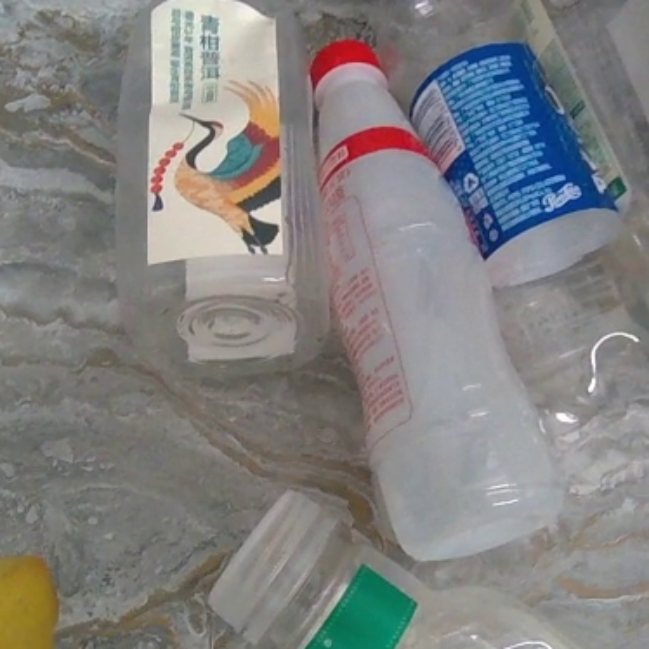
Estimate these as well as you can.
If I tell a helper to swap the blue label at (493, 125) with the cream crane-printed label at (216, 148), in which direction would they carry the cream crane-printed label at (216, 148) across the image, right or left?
right
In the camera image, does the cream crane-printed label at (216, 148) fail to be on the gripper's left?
no
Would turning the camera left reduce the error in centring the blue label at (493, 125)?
no
